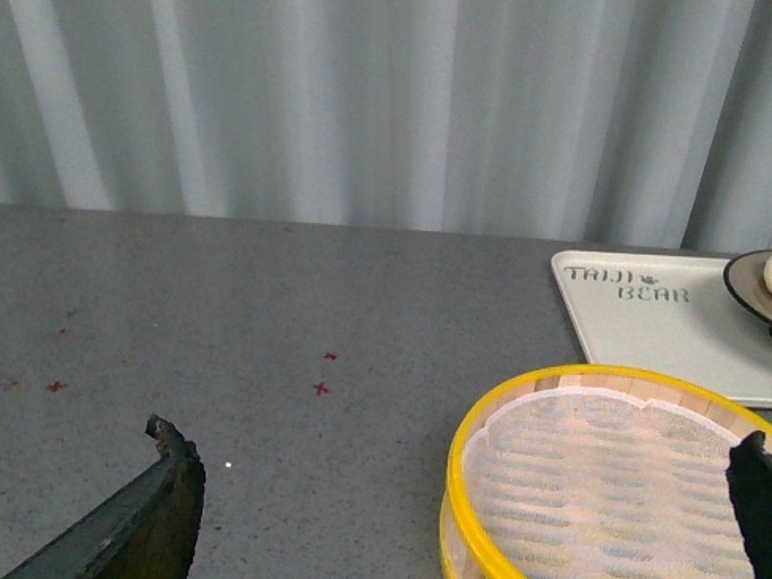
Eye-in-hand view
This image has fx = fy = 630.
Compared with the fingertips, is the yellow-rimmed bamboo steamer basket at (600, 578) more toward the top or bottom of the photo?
bottom

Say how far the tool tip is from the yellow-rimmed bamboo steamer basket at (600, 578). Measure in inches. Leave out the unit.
10.9

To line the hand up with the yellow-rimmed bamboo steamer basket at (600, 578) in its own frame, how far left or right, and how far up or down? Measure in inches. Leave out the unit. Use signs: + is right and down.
(3.8, 8.4)

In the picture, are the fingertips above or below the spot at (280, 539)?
above

